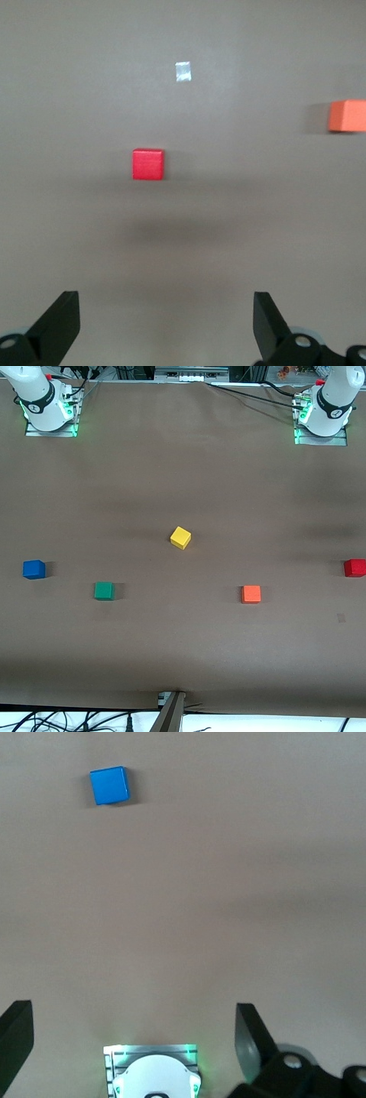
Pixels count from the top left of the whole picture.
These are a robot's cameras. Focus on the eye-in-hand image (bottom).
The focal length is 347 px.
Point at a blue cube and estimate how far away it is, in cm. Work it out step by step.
Pixel: (109, 786)
Edge pixels: (107, 767), (113, 804)
Span in the image = sqrt((113 - 107)^2 + (804 - 767)^2) = 37 px
Real span: about 5.3 cm
Depth = focal length * real span / span in the image = 347 * 5.3 / 37 = 49.7 cm
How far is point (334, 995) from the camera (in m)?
0.696
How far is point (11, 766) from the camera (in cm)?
54.8
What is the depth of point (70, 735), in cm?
53.4
